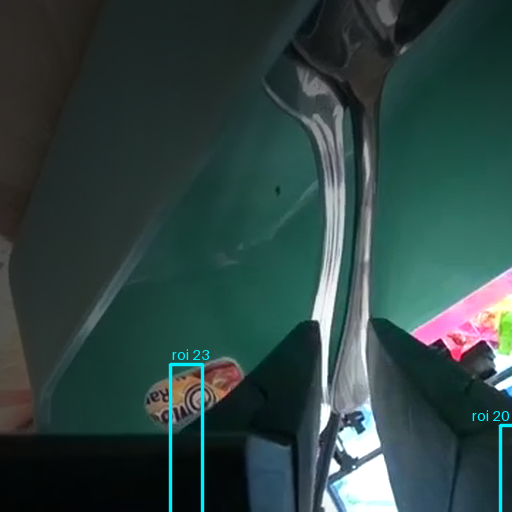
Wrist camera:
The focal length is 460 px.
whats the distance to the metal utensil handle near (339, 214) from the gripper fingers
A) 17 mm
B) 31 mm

B)

